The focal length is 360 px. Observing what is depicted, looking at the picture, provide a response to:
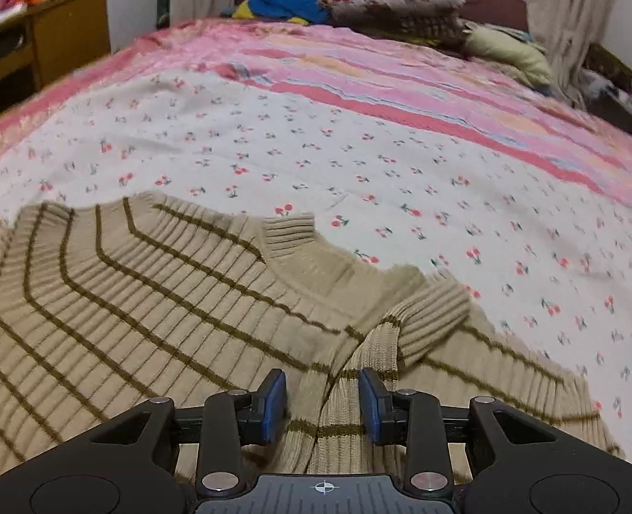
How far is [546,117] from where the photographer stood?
1.909 ft

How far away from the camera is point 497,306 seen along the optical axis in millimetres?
235

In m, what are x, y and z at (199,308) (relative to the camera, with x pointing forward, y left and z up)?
(0.197, 0.068, -0.029)

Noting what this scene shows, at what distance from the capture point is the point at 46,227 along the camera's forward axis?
0.685 ft

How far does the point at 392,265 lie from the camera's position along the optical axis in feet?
0.830

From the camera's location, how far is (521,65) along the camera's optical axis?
43.91 inches

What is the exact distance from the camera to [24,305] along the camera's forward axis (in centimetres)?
17.3

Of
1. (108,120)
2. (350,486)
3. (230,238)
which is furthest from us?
(108,120)

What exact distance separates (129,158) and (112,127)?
0.082 metres

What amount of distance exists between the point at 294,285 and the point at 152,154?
225mm

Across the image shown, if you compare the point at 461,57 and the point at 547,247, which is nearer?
the point at 547,247

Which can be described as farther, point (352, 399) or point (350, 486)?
point (352, 399)

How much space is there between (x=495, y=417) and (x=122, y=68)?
0.834 meters

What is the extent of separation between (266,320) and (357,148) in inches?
9.63

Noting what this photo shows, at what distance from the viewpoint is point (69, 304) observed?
183 millimetres

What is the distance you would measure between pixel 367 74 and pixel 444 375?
54.7 cm

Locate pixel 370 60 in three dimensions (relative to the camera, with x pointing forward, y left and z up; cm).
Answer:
(64.3, -10.7, 40.2)

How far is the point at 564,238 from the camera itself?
302 mm

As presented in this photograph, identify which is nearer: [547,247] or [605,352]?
[605,352]

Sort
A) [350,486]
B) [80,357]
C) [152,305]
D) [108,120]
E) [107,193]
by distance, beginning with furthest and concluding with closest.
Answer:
[108,120] > [107,193] > [152,305] > [80,357] > [350,486]

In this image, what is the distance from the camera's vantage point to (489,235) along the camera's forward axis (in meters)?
0.291

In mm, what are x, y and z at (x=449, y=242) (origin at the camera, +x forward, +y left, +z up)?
(277, -109, 13)

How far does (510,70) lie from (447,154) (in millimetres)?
1162
